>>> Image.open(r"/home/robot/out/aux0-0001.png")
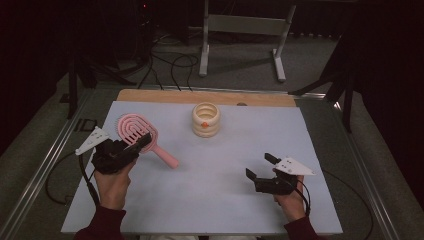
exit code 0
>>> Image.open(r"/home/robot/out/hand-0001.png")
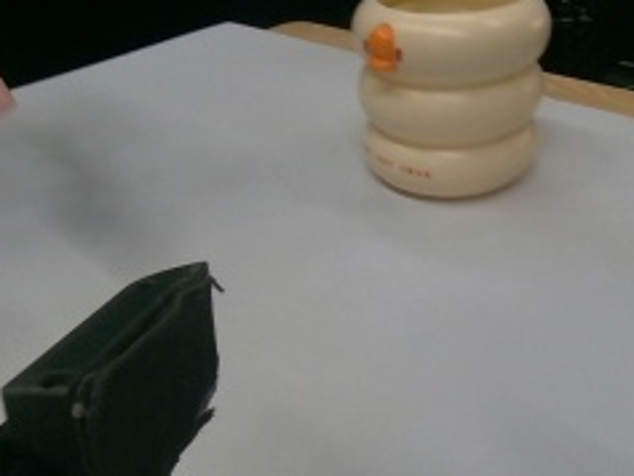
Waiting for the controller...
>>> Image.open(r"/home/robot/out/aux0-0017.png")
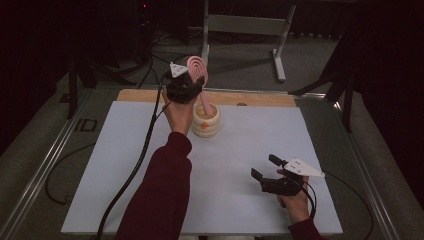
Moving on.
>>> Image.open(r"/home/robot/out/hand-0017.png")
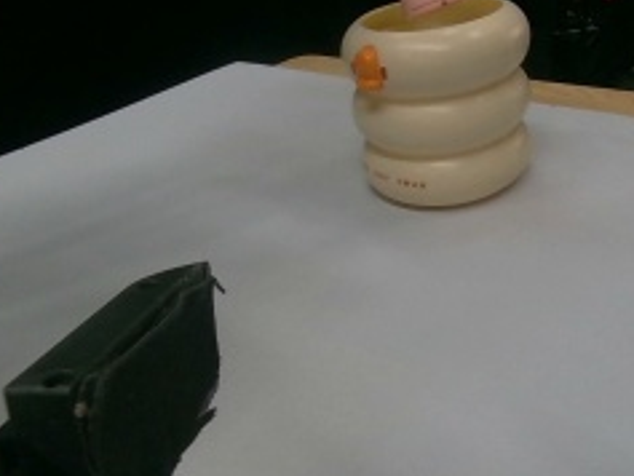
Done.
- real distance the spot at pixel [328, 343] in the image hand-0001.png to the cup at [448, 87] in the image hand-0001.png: 0.137 meters
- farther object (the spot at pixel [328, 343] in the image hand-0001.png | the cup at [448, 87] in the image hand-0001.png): the cup at [448, 87] in the image hand-0001.png
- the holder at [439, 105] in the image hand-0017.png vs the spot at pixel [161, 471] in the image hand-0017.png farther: the holder at [439, 105] in the image hand-0017.png
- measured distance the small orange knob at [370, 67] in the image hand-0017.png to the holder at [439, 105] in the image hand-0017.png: 0.040 meters
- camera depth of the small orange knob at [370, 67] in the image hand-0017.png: 0.295 meters
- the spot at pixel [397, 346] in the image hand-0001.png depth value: 0.235 meters
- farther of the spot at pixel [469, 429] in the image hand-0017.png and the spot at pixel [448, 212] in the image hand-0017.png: the spot at pixel [448, 212] in the image hand-0017.png
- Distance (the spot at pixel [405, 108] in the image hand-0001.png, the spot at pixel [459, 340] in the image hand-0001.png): 0.124 meters
